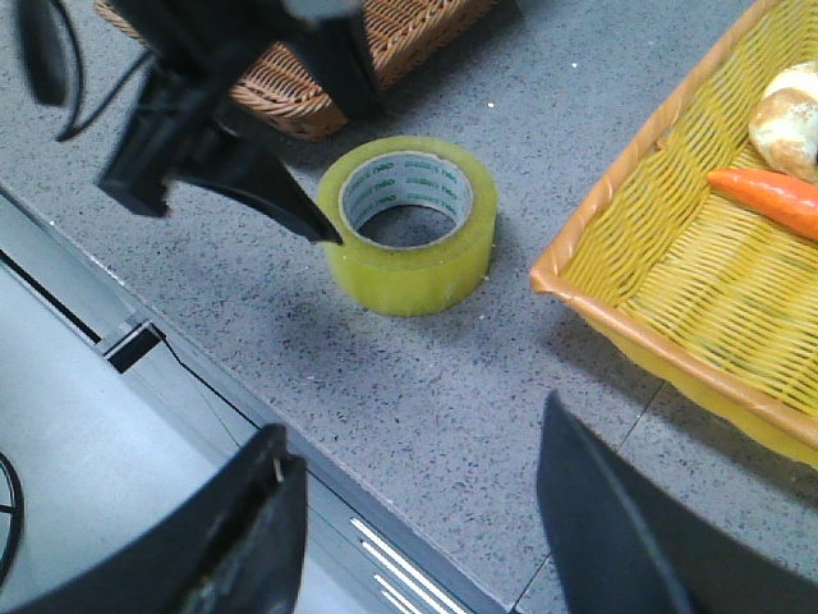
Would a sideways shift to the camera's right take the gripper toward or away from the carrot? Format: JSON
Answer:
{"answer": "toward"}
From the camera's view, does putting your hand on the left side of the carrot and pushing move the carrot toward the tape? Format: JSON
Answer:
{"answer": "no"}
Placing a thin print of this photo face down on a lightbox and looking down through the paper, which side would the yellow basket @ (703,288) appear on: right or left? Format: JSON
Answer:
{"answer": "left"}
